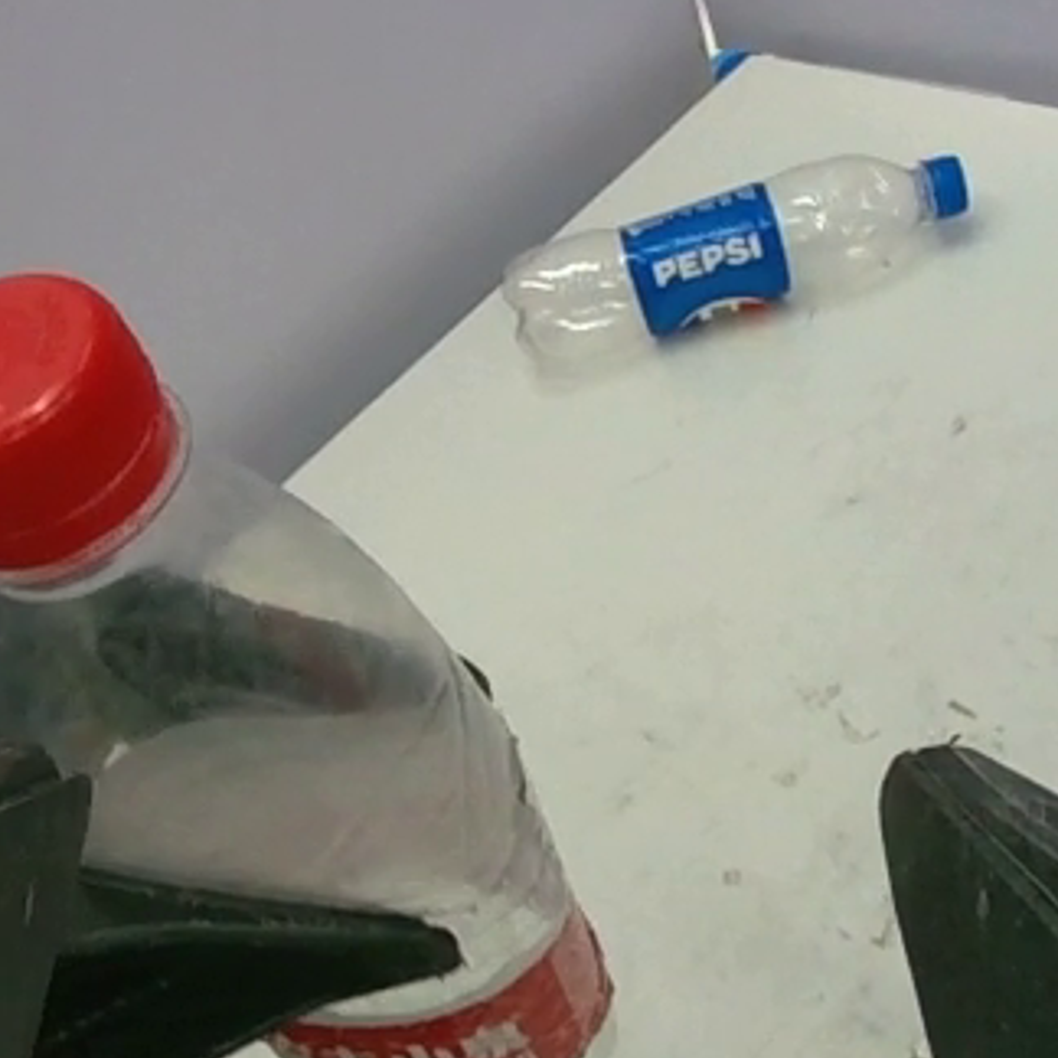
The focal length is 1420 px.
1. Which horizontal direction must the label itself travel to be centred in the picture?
left
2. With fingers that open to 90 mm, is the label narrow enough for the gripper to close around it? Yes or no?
Yes
